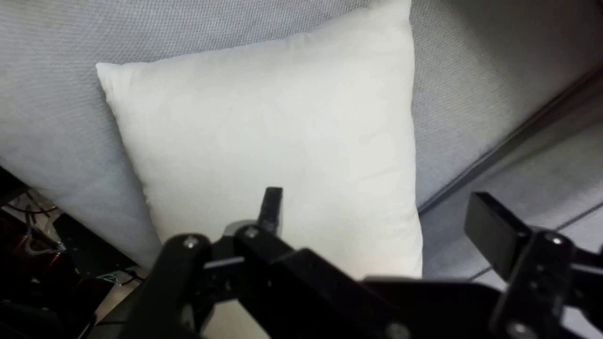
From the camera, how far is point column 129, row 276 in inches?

34.5 in.

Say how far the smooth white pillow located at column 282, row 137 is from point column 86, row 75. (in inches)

9.8 in.

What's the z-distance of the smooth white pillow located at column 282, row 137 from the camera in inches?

10.4 in.

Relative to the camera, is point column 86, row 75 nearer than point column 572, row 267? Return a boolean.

False

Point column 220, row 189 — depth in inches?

10.5 in.

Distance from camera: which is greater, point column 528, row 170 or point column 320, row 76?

Point column 528, row 170.

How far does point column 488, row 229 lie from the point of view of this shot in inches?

5.5 in.

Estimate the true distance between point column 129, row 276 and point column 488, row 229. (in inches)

36.7 in.

